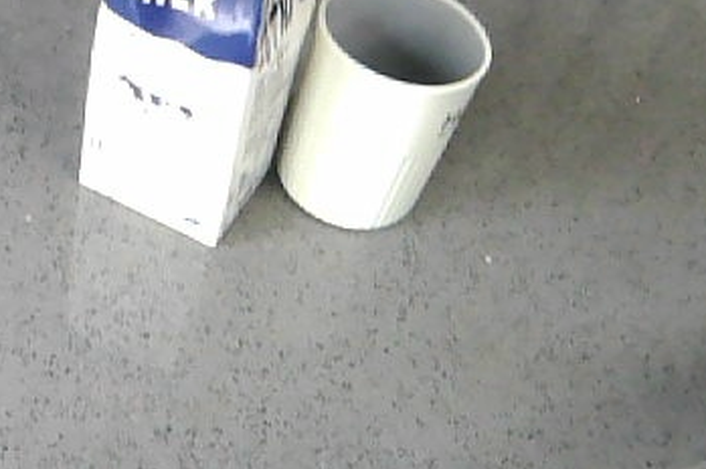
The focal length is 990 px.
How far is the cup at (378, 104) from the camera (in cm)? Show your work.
Physical size ≈ 7.2 cm
Edge pixels: (306, 68), (448, 139)
Apparent size = √((448 − 306)² + (139 − 68)²) = 159 px
Depth = focal length × physical size / apparent size = 990 × 7.2 / 159 = 44.8 cm
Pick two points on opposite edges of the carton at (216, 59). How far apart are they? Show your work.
Physical size ≈ 8.4 cm
Edge pixels: (95, 36), (291, 74)
Apparent size = √((291 − 95)² + (74 − 36)²) = 200 px
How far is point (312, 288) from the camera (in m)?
0.48
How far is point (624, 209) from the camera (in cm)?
56.3
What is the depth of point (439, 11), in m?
0.48
